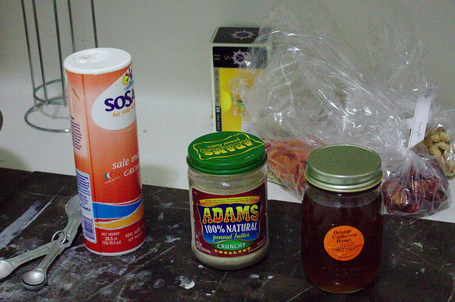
closest between the green jar lid @ (226, 153) and the cardboard box = The green jar lid
the glass jar @ (342, 218) depth estimate = 73.0 centimetres
depth to the point at (39, 248) = 82.3 centimetres
the clear plastic bag @ (336, 101) camera distance = 92.4 centimetres
